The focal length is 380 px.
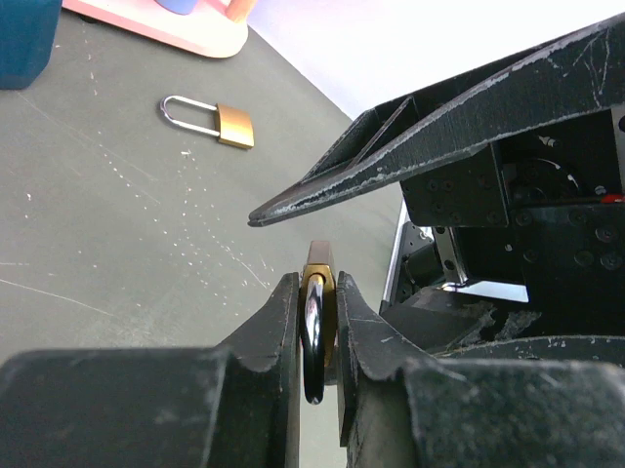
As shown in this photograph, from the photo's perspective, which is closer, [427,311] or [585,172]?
[585,172]

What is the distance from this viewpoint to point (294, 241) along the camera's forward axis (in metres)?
0.471

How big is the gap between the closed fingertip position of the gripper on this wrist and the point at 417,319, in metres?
0.046

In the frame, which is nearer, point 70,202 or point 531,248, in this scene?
point 531,248

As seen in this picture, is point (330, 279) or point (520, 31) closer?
point (330, 279)

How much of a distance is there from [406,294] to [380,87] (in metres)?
0.386

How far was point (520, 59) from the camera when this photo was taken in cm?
11.4

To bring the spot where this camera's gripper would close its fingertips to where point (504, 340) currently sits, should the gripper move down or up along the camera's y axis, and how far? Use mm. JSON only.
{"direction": "down", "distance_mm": 19}

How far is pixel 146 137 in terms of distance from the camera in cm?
40.9

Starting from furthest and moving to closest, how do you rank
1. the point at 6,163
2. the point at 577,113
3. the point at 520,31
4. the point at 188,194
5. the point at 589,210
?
the point at 520,31 → the point at 188,194 → the point at 6,163 → the point at 589,210 → the point at 577,113

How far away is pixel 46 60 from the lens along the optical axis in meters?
0.336

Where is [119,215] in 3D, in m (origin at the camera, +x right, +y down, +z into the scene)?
(-0.183, -0.017, 0.351)

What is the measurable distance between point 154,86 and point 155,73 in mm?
22

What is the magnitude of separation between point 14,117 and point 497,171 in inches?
15.50

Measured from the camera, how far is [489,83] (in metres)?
0.111

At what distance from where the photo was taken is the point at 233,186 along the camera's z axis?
45.2 centimetres

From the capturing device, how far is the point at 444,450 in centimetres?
2.9

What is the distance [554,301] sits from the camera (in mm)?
147

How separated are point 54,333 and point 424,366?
32.5 cm

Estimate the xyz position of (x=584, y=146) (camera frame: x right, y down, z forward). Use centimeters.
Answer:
(9.5, -3.1, 13.4)

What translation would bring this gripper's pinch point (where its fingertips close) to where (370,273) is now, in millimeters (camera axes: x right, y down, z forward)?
(73, 35, 384)

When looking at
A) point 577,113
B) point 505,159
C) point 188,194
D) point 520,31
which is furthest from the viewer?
point 520,31

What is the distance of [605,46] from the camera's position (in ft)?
0.310

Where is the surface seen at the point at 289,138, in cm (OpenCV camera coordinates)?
(-4.1, -14.1, 56.1)

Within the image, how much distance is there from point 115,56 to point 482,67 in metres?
0.443

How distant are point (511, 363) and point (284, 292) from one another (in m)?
0.091

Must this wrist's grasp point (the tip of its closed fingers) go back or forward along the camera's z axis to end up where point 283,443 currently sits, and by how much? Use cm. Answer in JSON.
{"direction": "back", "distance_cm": 7.9}
